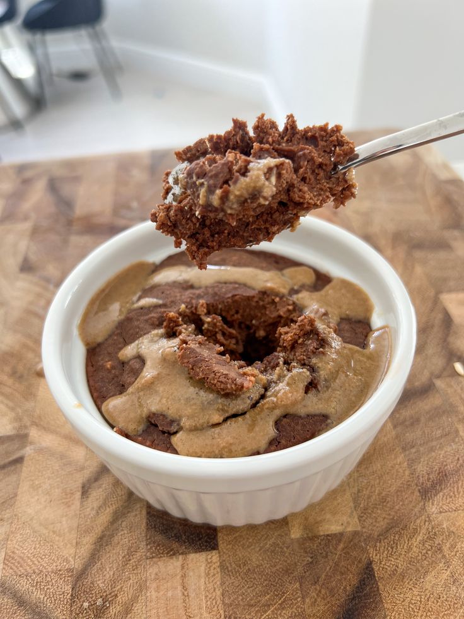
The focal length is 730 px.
<question>Quick one: depth of the ramekin rim?</question>
<answer>approximately 0.169m</answer>
<question>Determine whether the spot at pixel (425, 269) is positioned farther from the camera than the scoop of chocolate cake. Return a boolean.</question>
<answer>true</answer>
<question>Can you tell how far the spot at pixel (72, 313) is from the camera?</question>
<answer>approximately 0.212m</answer>
